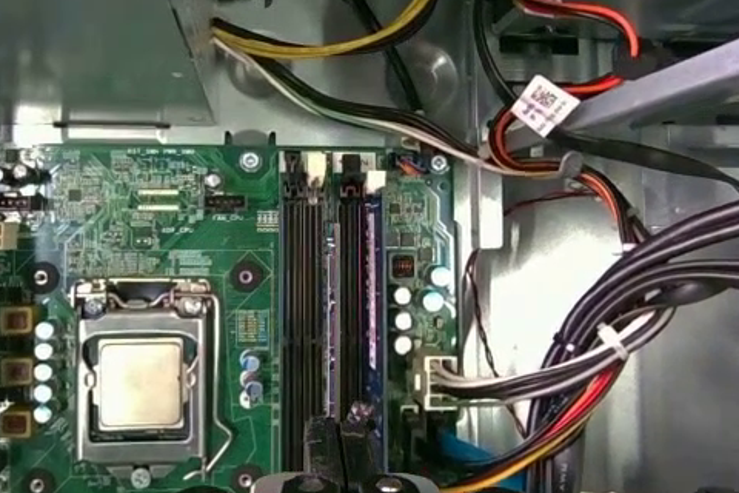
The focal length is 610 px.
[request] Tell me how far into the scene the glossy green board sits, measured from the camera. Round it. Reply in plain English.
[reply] I'd estimate 9 inches.
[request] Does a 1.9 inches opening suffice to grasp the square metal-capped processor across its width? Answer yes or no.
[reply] Yes.
